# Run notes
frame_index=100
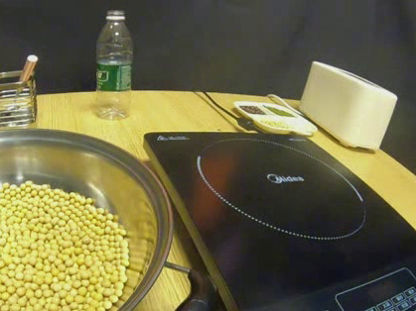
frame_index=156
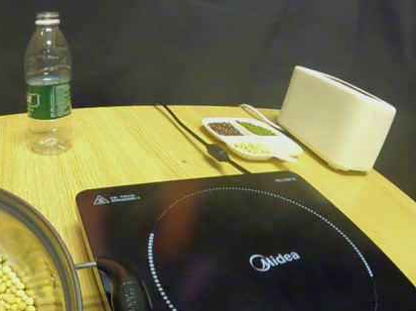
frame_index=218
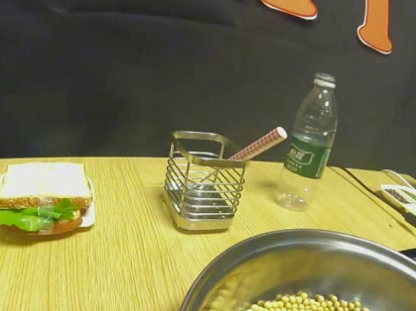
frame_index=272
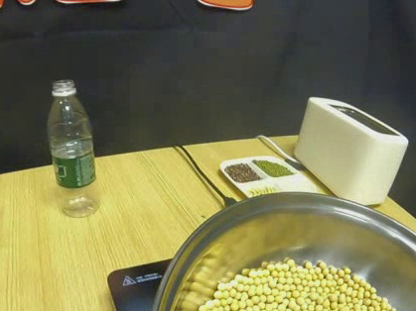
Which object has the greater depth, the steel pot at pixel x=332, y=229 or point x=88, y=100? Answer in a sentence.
That's point x=88, y=100.
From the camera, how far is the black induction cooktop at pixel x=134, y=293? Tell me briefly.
27.5 centimetres, roughly.
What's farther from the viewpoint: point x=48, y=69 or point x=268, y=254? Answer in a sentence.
Point x=48, y=69 is farther.
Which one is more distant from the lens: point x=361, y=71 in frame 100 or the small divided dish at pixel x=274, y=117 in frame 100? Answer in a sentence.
I think point x=361, y=71 in frame 100.
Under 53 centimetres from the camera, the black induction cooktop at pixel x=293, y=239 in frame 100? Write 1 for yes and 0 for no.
1
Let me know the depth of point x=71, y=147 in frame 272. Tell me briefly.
Depth: 39.7 centimetres.
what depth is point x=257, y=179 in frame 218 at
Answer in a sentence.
The depth is 57.2 centimetres.
